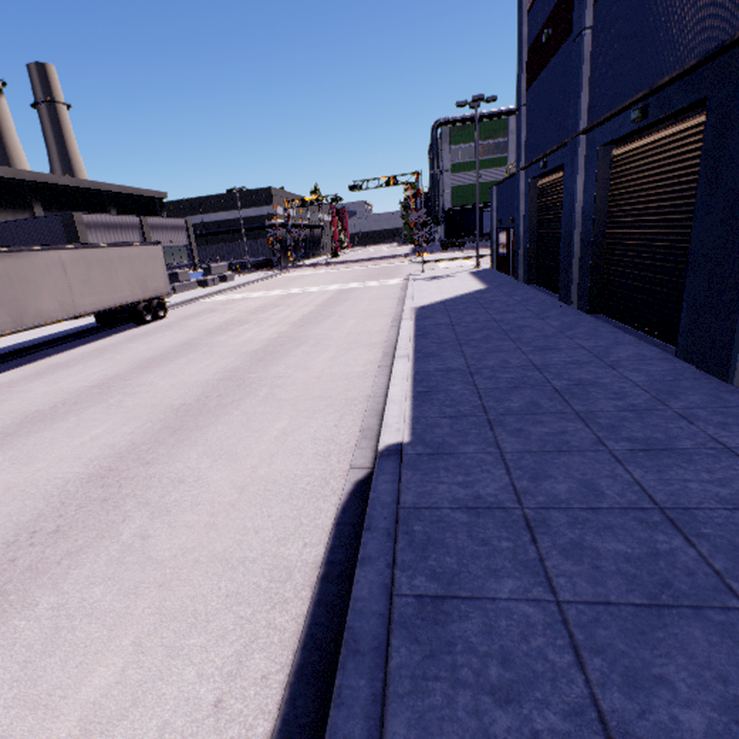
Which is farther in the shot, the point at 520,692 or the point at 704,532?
the point at 704,532

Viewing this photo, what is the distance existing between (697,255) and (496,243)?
22.0 metres

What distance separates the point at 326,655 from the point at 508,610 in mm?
1412

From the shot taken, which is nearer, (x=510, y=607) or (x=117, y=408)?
(x=510, y=607)

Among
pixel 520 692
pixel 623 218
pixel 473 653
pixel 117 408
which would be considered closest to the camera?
pixel 520 692

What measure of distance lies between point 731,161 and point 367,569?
315 inches

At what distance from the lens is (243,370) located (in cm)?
1205

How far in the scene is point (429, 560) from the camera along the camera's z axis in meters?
4.00

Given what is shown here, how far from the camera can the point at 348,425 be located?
779 centimetres

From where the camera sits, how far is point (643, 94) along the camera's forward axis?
986 centimetres

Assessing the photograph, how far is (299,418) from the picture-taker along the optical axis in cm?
829

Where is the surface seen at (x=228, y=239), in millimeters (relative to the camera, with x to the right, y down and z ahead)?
(-21038, -19016, 66503)

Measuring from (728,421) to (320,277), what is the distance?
124ft

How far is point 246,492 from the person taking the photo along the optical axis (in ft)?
19.2

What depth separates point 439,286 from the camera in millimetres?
23814

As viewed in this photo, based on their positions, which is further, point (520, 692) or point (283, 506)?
point (283, 506)

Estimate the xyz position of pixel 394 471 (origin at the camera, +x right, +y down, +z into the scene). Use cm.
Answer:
(29, 126, 555)

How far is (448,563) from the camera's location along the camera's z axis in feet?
13.0

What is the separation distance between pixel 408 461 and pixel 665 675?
130 inches

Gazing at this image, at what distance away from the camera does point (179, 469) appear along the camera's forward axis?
21.8 ft

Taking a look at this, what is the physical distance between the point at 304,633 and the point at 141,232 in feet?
133

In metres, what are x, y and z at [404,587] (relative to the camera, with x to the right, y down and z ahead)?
(0.28, 1.81, 3.70)

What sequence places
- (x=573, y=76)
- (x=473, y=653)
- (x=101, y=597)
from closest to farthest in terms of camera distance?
(x=473, y=653) → (x=101, y=597) → (x=573, y=76)
